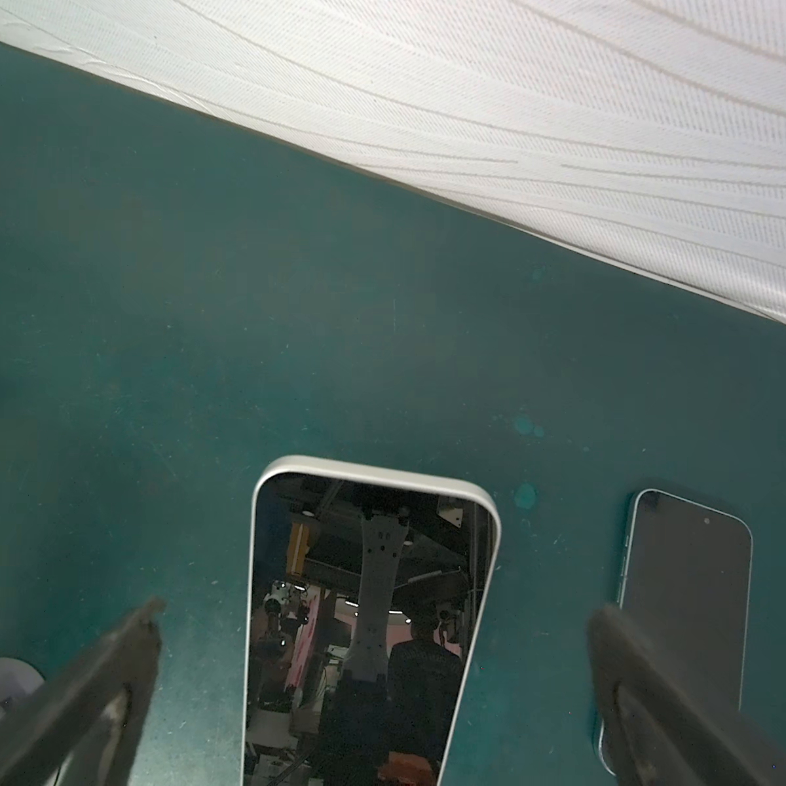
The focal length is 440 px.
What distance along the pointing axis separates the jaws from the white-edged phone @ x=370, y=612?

3 centimeters

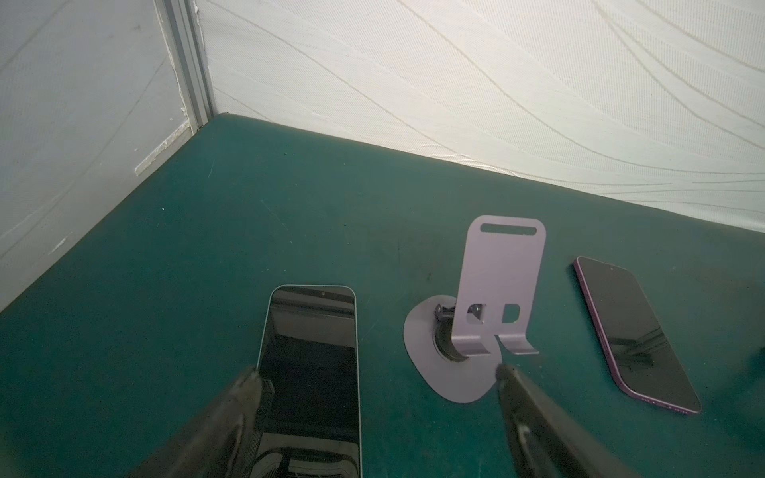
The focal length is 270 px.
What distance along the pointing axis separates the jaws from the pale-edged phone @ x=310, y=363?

8 centimeters

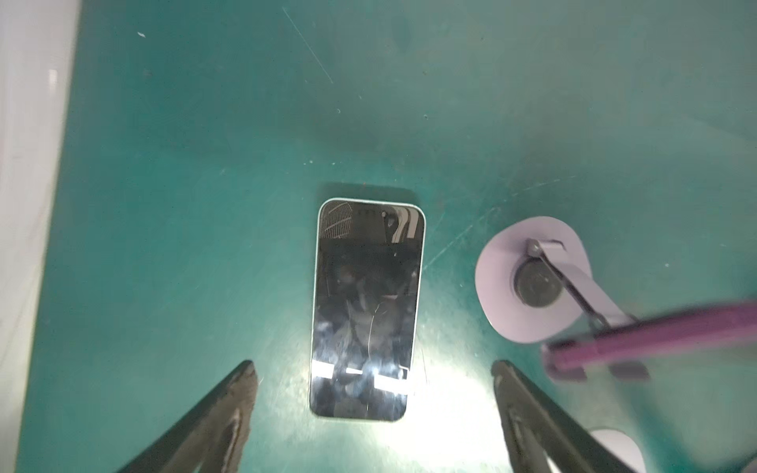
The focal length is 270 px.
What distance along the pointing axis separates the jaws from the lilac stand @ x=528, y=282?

9 centimeters

